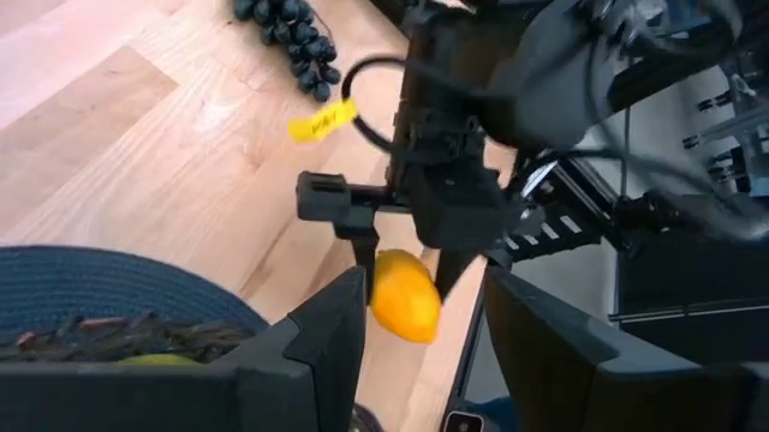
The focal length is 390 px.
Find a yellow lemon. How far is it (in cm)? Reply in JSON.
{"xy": [404, 298], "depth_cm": 30.1}
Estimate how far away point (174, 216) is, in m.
0.297
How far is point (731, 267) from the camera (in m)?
1.777
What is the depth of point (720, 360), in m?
1.631
